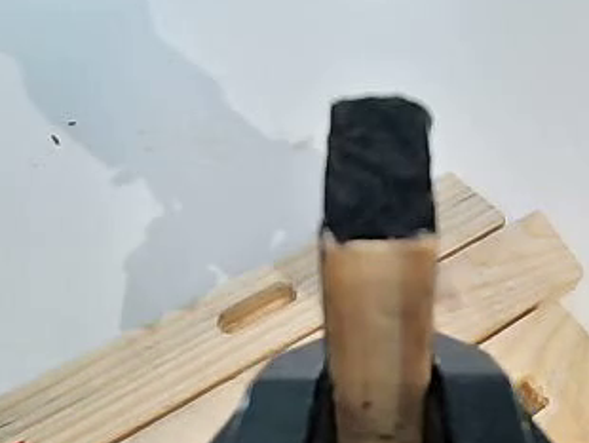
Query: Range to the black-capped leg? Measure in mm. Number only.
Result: 66
